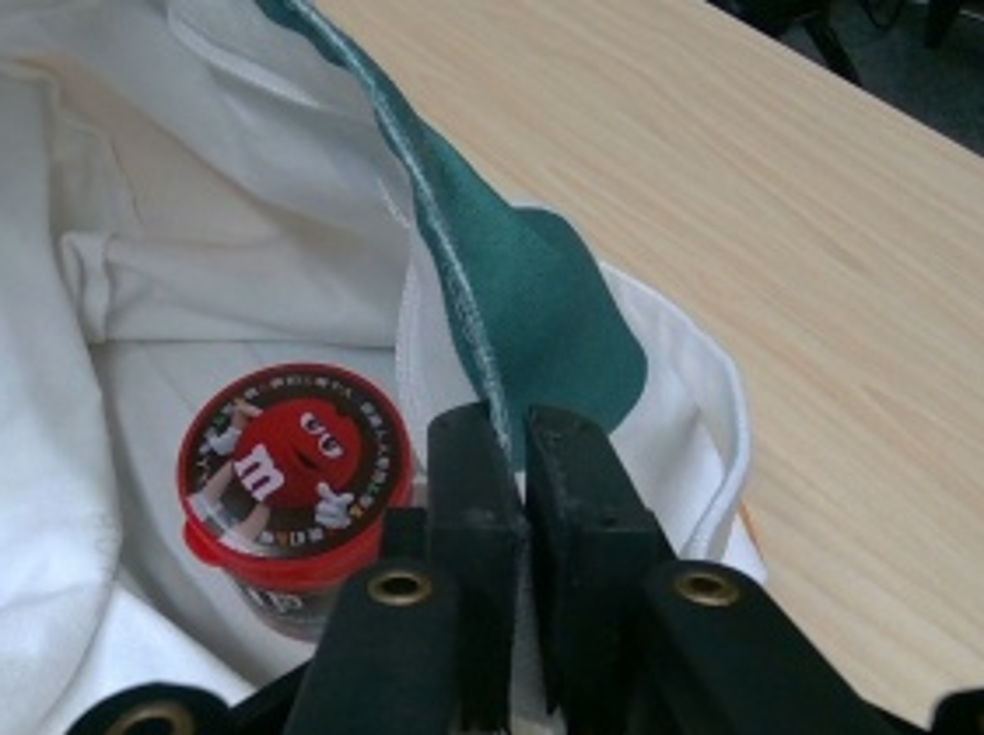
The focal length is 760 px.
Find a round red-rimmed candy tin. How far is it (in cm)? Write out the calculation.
Position in the image: (292, 463)
Edge pixels: (224, 569), (364, 380)
Apparent span = √((364 - 224)² + (569 - 380)²) = 235 px
Actual span ≈ 6.5 cm
Depth = focal length · actual span / apparent span = 760 · 6.5 / 235 = 21.0 cm
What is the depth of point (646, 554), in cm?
7.6
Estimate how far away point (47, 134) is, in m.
0.267
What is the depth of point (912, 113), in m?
1.420
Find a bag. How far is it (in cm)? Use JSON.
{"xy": [131, 201], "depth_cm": 28.9}
